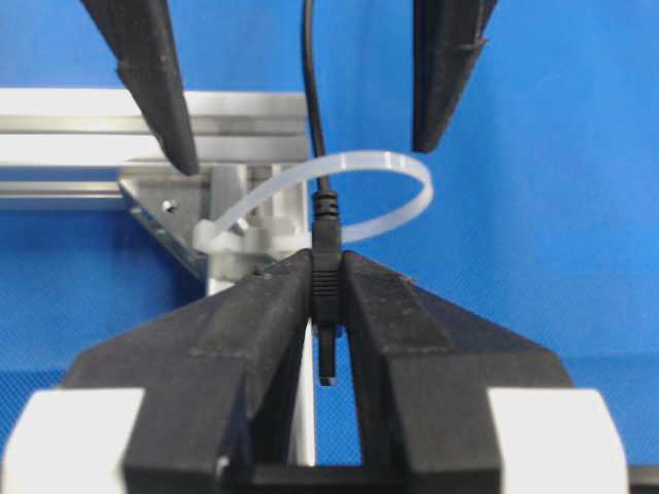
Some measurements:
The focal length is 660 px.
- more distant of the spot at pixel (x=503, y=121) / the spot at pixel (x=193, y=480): The spot at pixel (x=503, y=121)
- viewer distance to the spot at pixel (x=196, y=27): 265 mm
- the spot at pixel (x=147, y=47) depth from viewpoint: 114 mm
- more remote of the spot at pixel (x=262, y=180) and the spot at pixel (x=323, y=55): The spot at pixel (x=323, y=55)
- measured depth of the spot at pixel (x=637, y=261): 230 mm
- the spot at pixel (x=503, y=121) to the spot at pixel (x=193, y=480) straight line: 222 mm
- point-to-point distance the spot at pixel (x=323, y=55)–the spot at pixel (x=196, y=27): 53 mm
